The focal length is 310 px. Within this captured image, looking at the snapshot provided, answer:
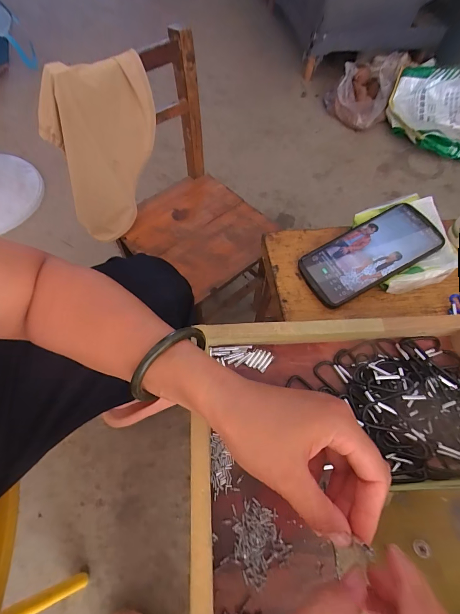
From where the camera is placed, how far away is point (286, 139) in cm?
130.5

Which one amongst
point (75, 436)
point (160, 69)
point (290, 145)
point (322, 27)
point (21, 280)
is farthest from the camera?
point (322, 27)

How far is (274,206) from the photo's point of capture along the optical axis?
1.172 m

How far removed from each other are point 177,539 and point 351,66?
1.908 meters

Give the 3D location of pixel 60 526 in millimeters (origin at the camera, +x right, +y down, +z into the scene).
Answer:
(-368, 475, 666)

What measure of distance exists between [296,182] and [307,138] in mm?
247

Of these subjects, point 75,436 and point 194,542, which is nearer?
point 194,542

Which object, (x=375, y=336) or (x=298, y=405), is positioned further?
(x=375, y=336)

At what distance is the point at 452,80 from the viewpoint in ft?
4.792

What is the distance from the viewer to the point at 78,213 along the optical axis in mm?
596

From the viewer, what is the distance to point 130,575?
64.0 cm

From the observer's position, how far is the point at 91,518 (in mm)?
673

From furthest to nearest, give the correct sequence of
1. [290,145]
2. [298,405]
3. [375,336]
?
[290,145]
[375,336]
[298,405]

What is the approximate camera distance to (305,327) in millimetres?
313

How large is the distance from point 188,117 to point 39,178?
2.593ft

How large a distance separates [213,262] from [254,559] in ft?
1.593

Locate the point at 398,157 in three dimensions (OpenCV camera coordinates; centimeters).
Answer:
(73.3, -65.1, 133.9)

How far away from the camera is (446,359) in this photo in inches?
12.94

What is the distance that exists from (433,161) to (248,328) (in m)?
1.507

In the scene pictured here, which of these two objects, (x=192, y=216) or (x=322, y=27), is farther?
(x=322, y=27)

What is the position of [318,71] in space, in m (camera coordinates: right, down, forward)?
(0.464, -1.235, 1.613)

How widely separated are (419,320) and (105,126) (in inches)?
22.39

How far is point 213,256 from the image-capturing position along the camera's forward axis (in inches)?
25.27
